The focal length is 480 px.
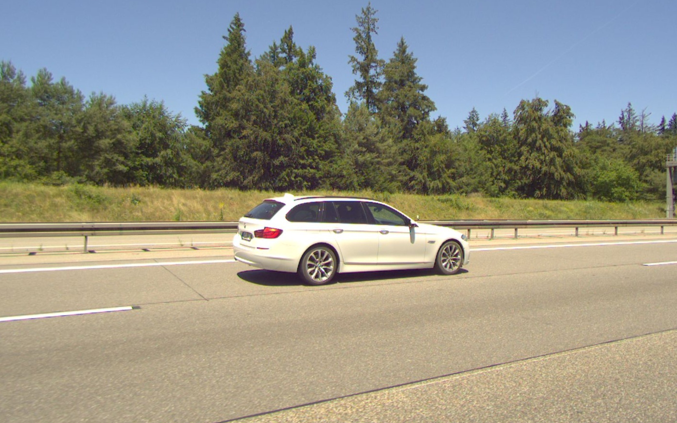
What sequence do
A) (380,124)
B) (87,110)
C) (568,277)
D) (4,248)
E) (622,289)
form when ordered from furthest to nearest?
(380,124) → (87,110) → (4,248) → (568,277) → (622,289)

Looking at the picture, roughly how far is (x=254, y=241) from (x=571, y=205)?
5682cm

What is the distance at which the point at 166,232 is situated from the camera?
686cm

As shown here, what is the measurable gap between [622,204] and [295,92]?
148 feet

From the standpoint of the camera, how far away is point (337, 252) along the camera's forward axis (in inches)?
326

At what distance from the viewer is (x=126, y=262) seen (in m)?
6.53

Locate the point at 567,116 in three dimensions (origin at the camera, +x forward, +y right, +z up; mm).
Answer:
(79409, 37973, 15262)

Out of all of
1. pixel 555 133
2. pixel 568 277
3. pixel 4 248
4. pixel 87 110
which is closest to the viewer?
pixel 568 277

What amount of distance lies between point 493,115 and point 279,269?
77337 mm

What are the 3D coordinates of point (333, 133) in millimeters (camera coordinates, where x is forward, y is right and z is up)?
(60322, -612, 9542)

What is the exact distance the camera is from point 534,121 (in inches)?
2991

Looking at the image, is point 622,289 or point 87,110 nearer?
point 622,289

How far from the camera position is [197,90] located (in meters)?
53.7

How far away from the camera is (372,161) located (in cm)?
6154

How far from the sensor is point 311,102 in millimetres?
58661

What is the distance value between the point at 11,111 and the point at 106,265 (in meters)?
48.5

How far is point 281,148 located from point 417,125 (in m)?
30.2

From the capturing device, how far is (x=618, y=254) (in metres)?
13.3

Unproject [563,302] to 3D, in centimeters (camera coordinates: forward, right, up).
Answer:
(699, 324, -125)

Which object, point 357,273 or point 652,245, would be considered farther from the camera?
point 652,245

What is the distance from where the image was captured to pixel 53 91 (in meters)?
47.6

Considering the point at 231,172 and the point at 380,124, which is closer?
the point at 231,172

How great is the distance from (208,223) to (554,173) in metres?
76.1
